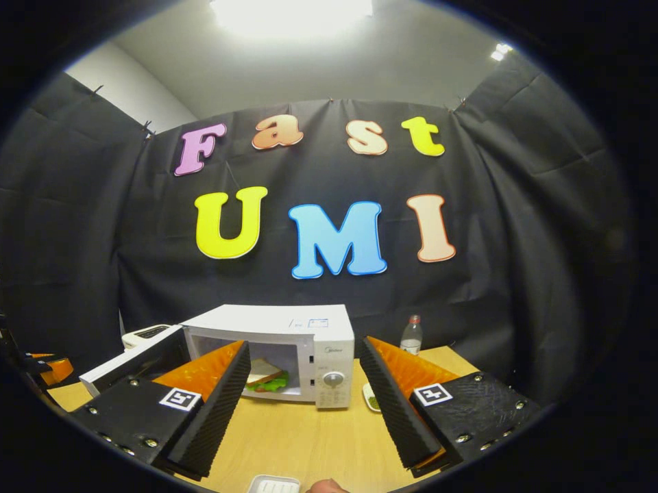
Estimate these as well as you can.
nearer item, the surface at [129, 283] vs the surface at [334, 387] ... The surface at [334, 387].
point-to-point distance the surface at [195, 296]–the white microwave @ [285, 329] ... 53.1 centimeters.
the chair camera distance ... Can't see any chair.
